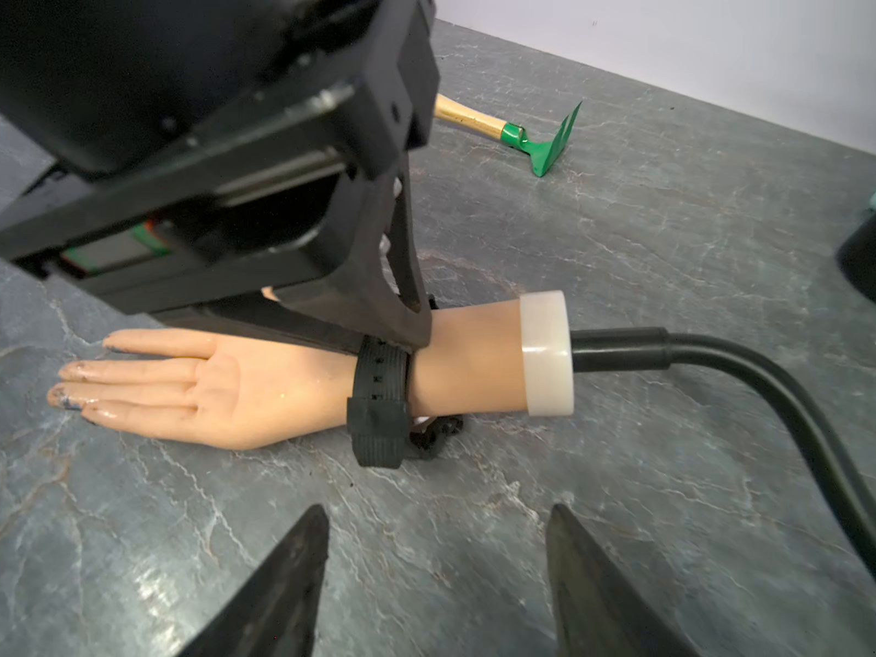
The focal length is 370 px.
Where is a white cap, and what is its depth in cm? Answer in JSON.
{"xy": [545, 320], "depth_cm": 13.9}
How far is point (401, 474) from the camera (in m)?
0.180
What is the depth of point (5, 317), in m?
0.241
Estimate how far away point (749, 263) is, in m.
0.272
